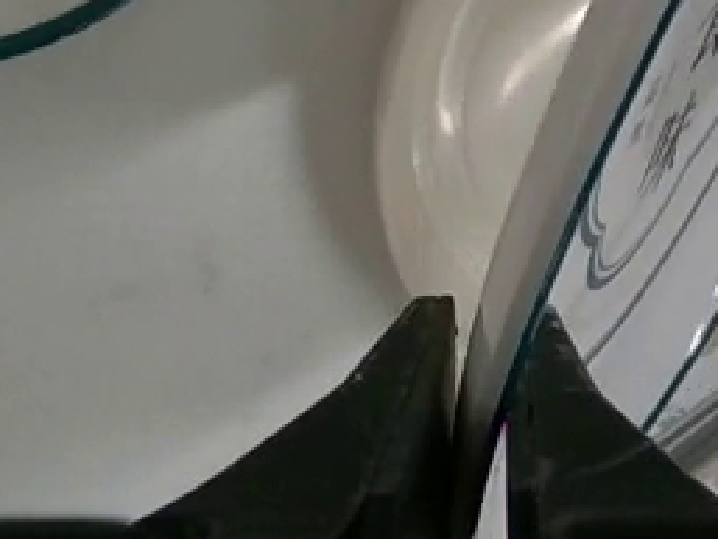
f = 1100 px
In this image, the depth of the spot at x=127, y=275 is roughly 30.4cm.
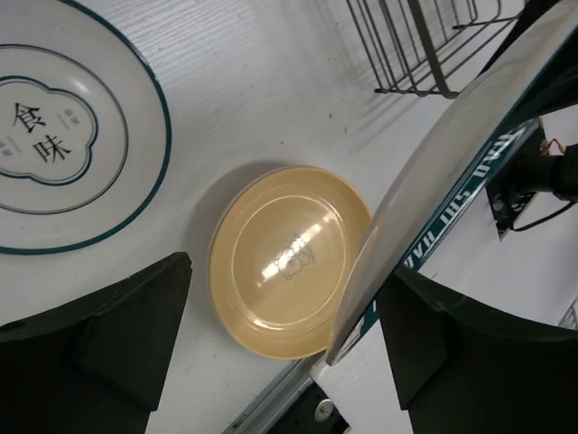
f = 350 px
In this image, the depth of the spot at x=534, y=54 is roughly 9.4cm.
